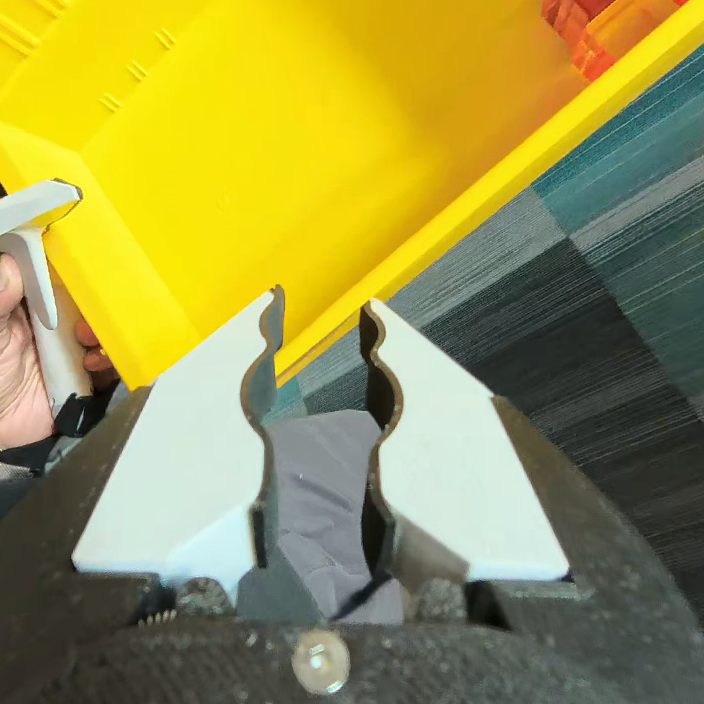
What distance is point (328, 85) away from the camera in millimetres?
217

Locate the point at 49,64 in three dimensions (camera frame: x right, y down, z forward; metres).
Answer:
(-0.141, -0.134, 0.204)

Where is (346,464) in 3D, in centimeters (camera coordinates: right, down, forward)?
(-0.8, 10.2, 43.6)

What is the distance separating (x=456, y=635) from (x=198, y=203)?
0.744ft

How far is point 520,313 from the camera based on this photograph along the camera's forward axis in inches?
48.77

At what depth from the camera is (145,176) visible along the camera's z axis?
0.238 m

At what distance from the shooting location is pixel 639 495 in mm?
1036

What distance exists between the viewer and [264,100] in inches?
8.67

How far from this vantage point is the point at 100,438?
0.080m

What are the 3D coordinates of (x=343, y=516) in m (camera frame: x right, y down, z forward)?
(-0.010, 0.137, 0.396)

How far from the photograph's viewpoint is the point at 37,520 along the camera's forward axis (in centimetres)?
6.6

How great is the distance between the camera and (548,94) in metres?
0.195

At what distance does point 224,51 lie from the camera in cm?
22.4

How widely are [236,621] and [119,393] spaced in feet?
0.923
